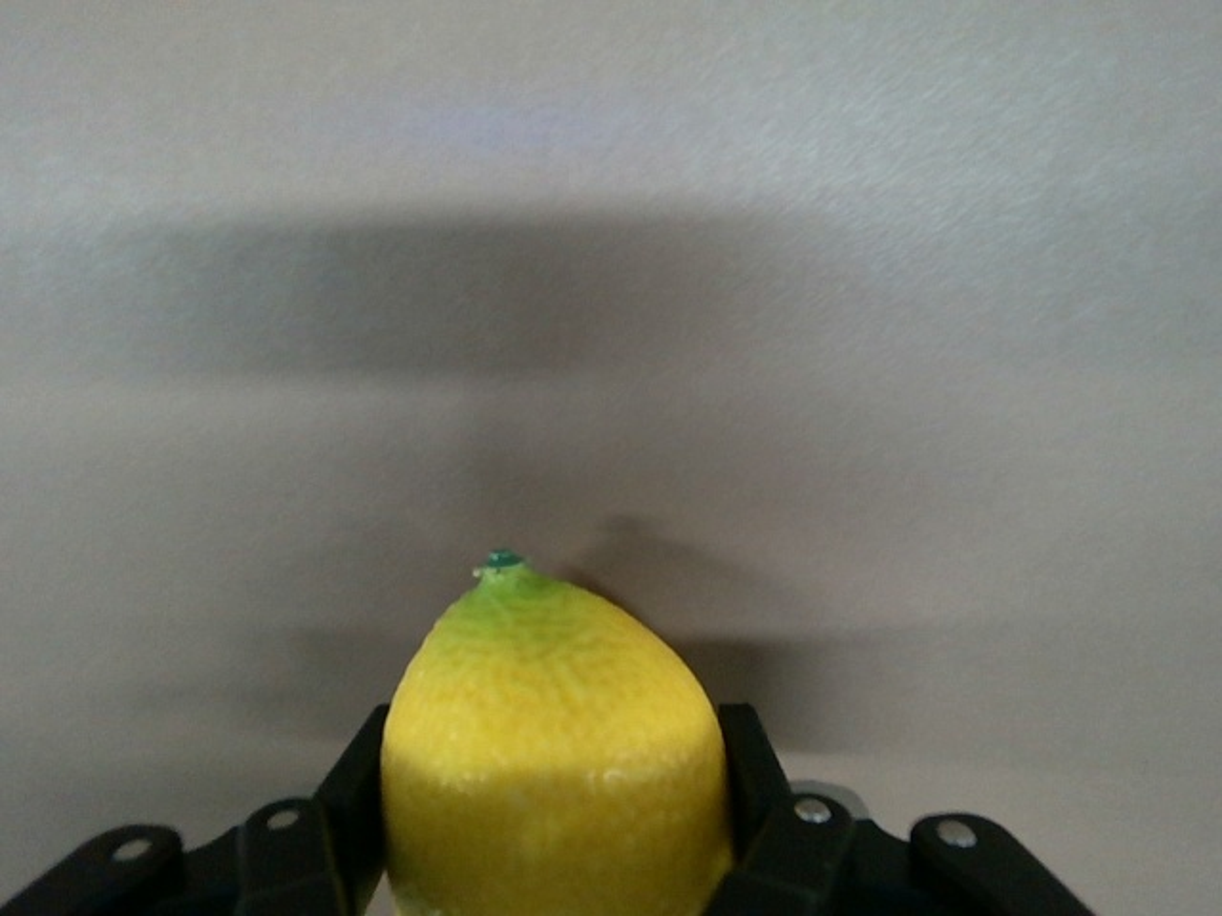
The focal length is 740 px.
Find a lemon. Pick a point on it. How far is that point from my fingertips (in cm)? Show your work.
Where the fingertips would meet: at (567, 730), depth ≈ 16.4 cm
Lemon: at (554, 754), depth ≈ 11.2 cm
Forward = object depth - fingertip depth = 11.2 - 16.4 = -5.2 cm
Right of the fingertips ≈ 0.2 cm
Down from the fingertips ≈ -1.5 cm
Straight-line distance = sqrt(forward^2 + right^2 + down^2) = sqrt((-5.2)^2 + 0.2^2 + (-1.5)^2) = 5.4 cm
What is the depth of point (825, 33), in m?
0.122
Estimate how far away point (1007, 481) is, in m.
0.141
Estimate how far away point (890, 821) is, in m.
0.165
